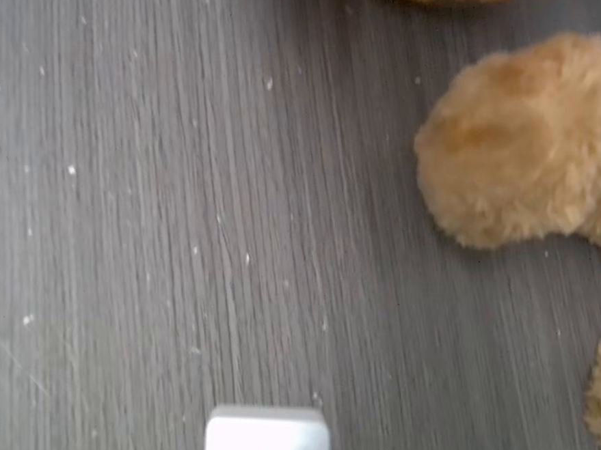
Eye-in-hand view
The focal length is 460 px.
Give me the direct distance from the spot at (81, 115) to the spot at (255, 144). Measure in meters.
About 0.065 m.
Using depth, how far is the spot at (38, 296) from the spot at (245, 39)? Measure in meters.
About 0.123 m.
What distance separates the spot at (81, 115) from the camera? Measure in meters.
About 0.164 m.
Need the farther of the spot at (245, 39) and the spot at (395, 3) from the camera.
The spot at (395, 3).
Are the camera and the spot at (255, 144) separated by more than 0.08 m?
Yes.
